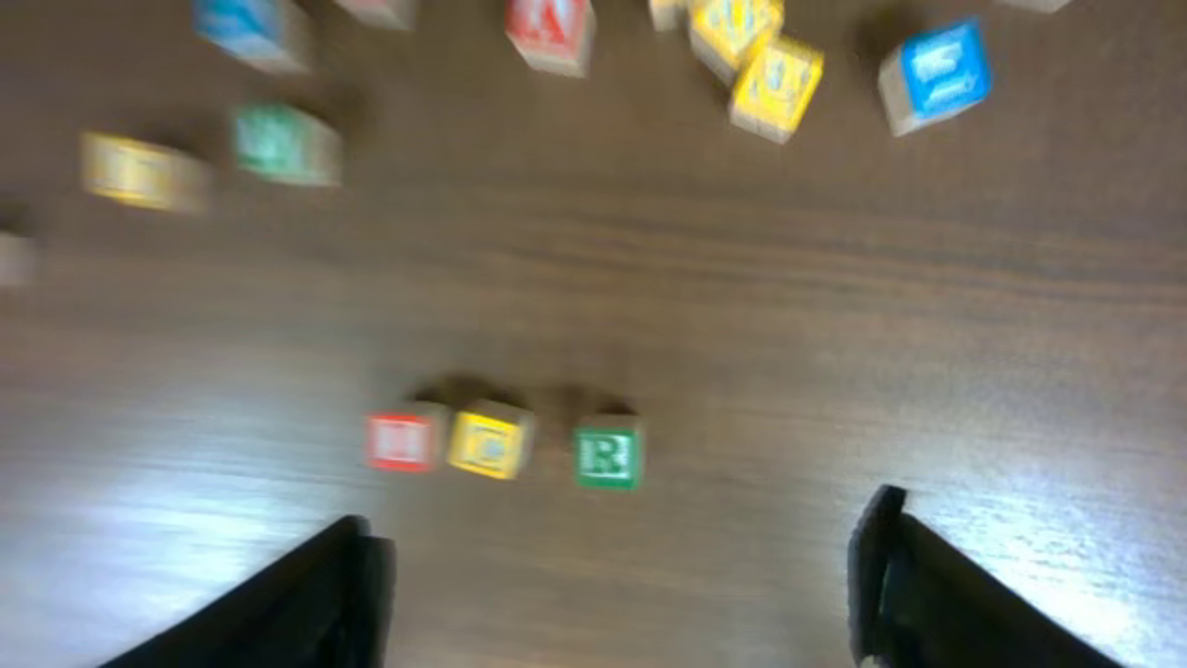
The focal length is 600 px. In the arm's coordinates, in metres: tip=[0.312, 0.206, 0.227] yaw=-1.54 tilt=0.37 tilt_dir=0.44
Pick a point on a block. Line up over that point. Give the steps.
Block: at (933, 77)
Going straight down, the gripper lands at: (656, 360)
Error right in the image ≈ 0.119 m
Error up in the image ≈ 0.132 m
Image right, in the arm's axes = (cos(yaw), sin(yaw)) = (cos(-1.54), sin(-1.54)) = (0.031, -1.000)
Image up, in the arm's axes = (-sin(yaw), cos(yaw)) = (1.000, 0.031)
Move = error right × image right + error up × image up = 0.119 × (0.031, -1.000) + 0.132 × (1.000, 0.031) = (0.136, -0.115) m
Target = tip + move = (0.312, 0.206) + (0.136, -0.115) = (0.448, 0.091) m
Distance to move = √(0.136² + (-0.115)²) = 0.178 m
Lined up already (within 0.02 m)? 0.178 ≥ 0.02, so no
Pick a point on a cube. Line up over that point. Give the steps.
Cube: at (542, 38)
Going straight down, the gripper lands at: (656, 360)
Error right in the image ≈ -0.055 m
Error up in the image ≈ 0.156 m
Image right, in the arm's axes = (cos(yaw), sin(yaw)) = (cos(-1.54), sin(-1.54)) = (0.031, -1.000)
Image up, in the arm's axes = (-sin(yaw), cos(yaw)) = (1.000, 0.031)
Move = error right × image right + error up × image up = -0.055 × (0.031, -1.000) + 0.156 × (1.000, 0.031) = (0.154, 0.060) m
Target = tip + move = (0.312, 0.206) + (0.154, 0.060) = (0.466, 0.266) m
Distance to move = √(0.154² + 0.060²) = 0.165 m
Lined up already (within 0.02 m)? 0.165 ≥ 0.02, so no
